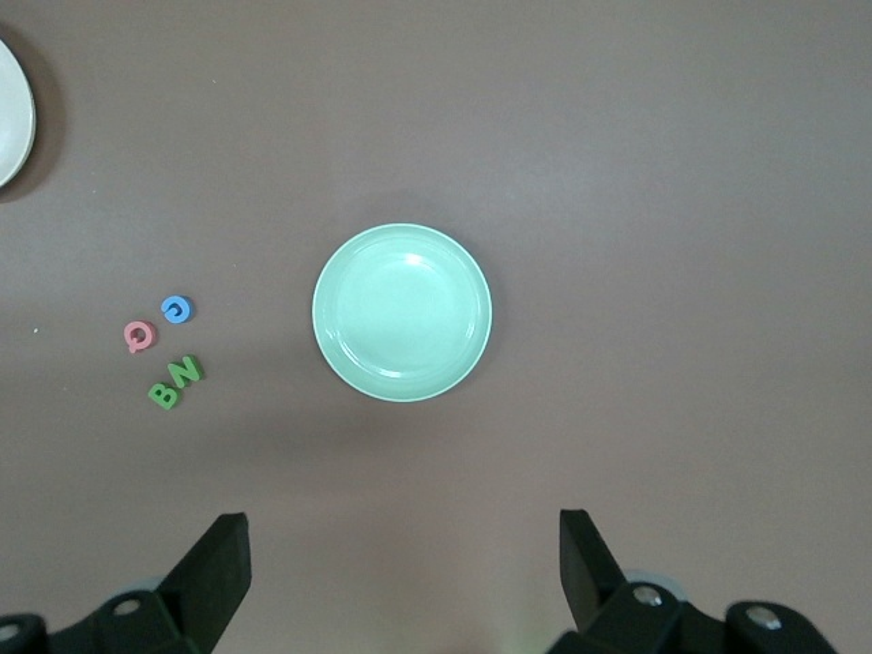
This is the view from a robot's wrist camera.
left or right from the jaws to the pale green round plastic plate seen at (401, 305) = Left.
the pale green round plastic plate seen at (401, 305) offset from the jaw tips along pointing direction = 44.8 centimetres.
